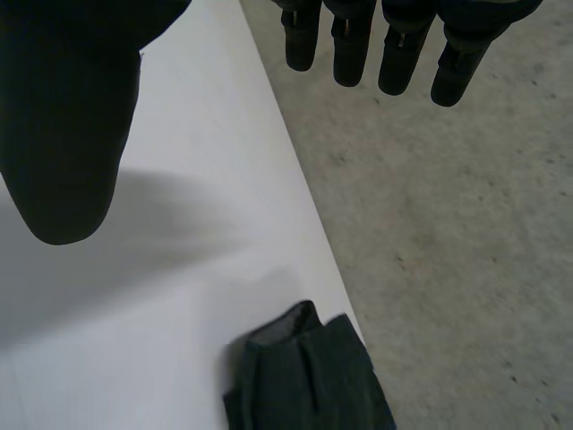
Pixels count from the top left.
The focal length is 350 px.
How far away does the point at column 158, row 323 sit from the point where this was shot?

Approx. 224 millimeters.

How far away does the point at column 438, row 173 sit from the point where this was shot?

Approx. 584 millimeters.

How far away does the point at column 47, row 342 sit from the point where this was shot?

Approx. 162 millimeters.

How far away does the point at column 435, row 161 sit from the point where this was shot?

Approx. 584 millimeters.

How far away does the point at column 363, row 85 sit from the point where this was shot?

Approx. 623 millimeters.

How far away does the point at column 376, row 30 sit from the point where this was shot?

Approx. 611 millimeters.

Depth to the point at column 560, row 185, please.

Approx. 522 millimeters.

